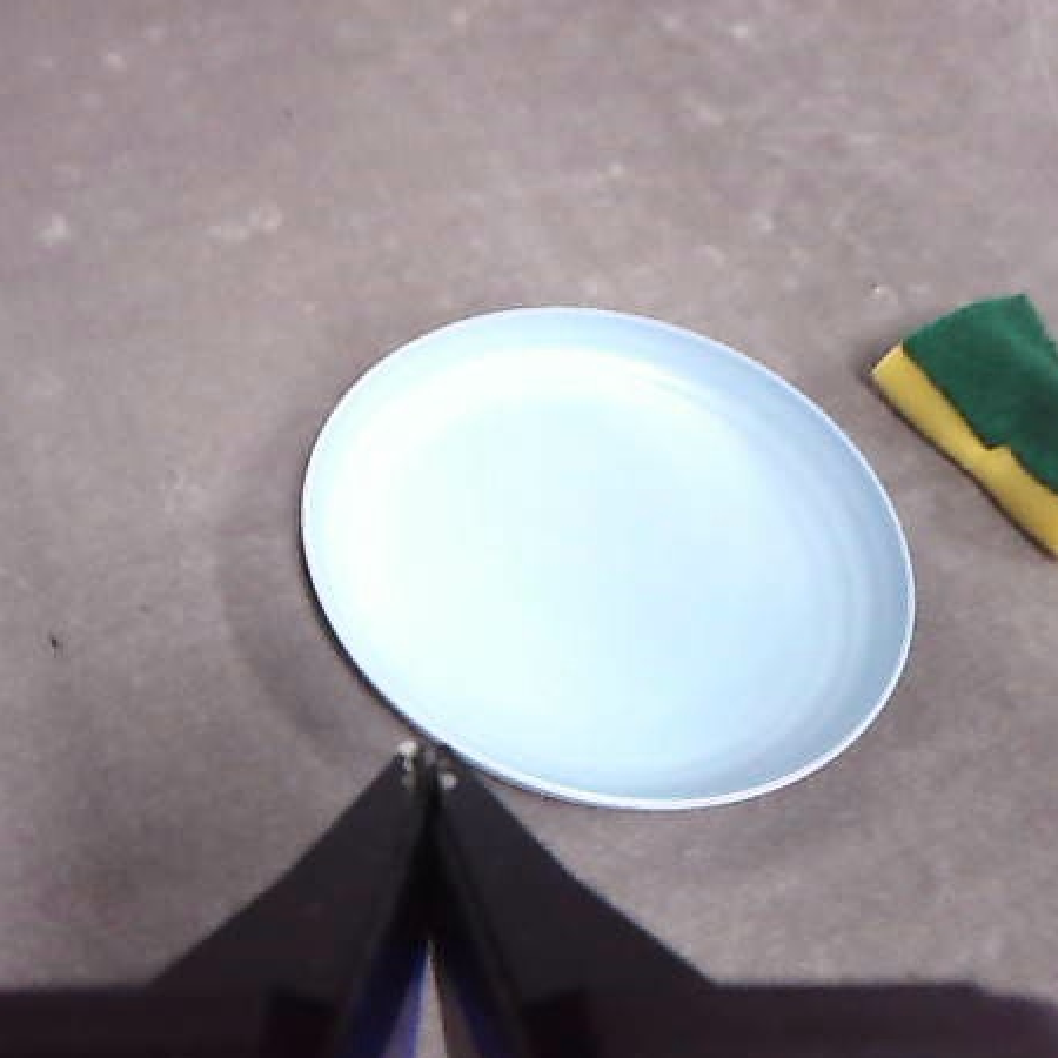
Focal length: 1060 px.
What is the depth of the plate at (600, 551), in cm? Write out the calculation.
Real size ≈ 20.3 cm
Opposite edges: (306, 483), (910, 634)
Apparent size = √((910 - 306)² + (634 - 483)²) = 623 px
Distance from the camera = focal length · real size / apparent size = 1060 · 20.3 / 623 = 34.5 cm
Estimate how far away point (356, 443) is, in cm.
37.4
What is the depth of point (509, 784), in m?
0.321
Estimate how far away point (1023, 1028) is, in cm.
5.4
